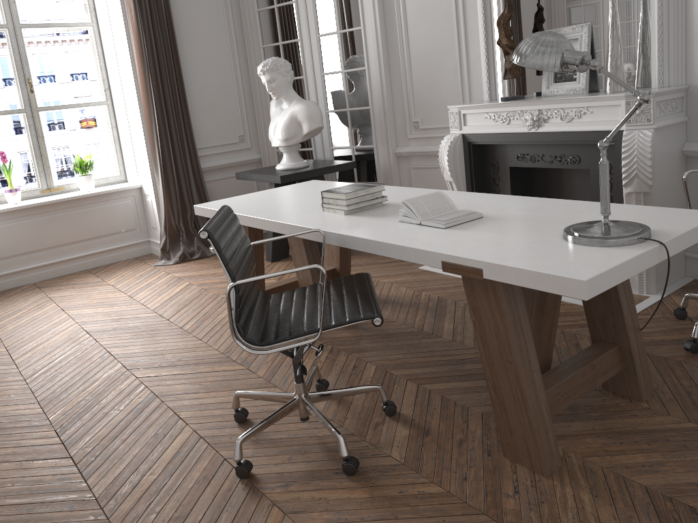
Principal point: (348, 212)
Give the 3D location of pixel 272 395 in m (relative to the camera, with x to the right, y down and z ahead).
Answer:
(-0.31, 0.74, 2.45)

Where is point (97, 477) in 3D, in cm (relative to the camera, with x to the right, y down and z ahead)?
(-95, 100, 228)

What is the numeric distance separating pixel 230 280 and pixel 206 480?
76 cm

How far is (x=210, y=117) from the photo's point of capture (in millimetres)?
5796

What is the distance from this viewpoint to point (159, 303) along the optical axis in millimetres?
4298

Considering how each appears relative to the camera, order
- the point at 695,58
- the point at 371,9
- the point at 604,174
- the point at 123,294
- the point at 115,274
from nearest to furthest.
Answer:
the point at 604,174 → the point at 695,58 → the point at 123,294 → the point at 371,9 → the point at 115,274

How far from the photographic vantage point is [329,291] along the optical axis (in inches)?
95.6

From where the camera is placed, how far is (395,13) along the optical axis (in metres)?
4.90

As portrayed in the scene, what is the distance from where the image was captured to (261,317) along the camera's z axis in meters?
2.29

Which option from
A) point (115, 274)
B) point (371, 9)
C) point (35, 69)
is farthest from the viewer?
point (35, 69)

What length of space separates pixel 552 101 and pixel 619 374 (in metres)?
1.81

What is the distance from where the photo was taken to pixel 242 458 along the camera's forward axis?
2.17m

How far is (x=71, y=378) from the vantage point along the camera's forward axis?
3189 mm

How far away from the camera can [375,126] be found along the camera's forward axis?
5.18m

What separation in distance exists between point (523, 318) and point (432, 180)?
3.08 m

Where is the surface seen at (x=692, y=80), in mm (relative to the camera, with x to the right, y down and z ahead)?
(1943, -748, 3411)

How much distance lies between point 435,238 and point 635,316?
89cm

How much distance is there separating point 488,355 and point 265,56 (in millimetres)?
4378

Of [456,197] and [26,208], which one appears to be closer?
[456,197]

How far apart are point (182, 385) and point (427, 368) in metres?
1.20

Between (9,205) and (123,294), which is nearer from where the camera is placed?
(123,294)

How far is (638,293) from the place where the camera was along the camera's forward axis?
345 cm

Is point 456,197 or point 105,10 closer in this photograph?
point 456,197
